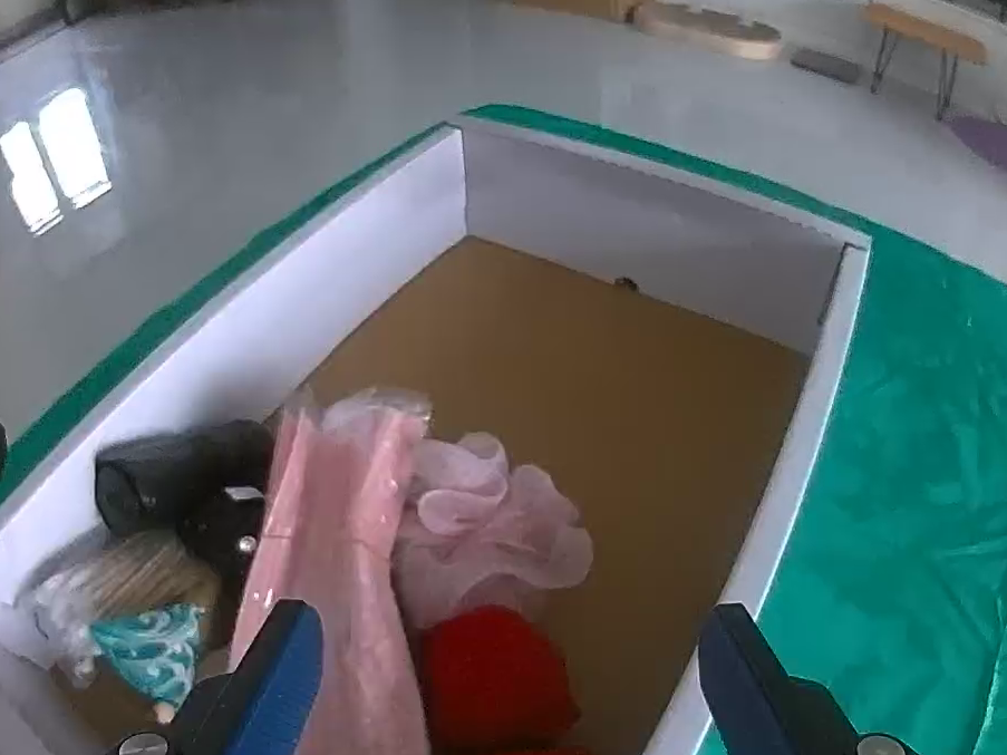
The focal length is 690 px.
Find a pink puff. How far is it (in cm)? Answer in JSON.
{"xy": [502, 519], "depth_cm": 28.8}
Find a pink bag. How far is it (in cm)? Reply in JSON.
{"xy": [346, 564], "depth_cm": 26.6}
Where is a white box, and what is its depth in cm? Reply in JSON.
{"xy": [771, 540], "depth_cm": 23.6}
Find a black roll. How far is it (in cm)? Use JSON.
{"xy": [168, 476], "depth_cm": 28.8}
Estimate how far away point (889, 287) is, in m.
0.48
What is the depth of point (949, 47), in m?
1.70
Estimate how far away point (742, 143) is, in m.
1.71
